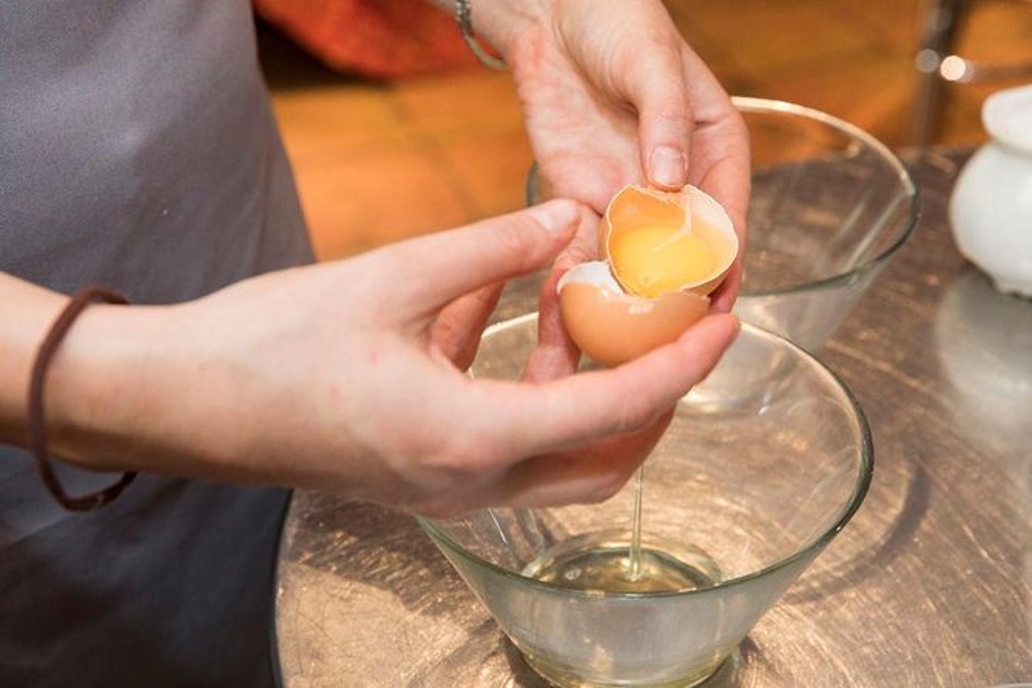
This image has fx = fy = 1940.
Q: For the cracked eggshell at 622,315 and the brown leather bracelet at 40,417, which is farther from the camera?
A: cracked eggshell
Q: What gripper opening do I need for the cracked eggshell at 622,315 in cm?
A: 4.6
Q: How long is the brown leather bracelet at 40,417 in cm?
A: 6.4
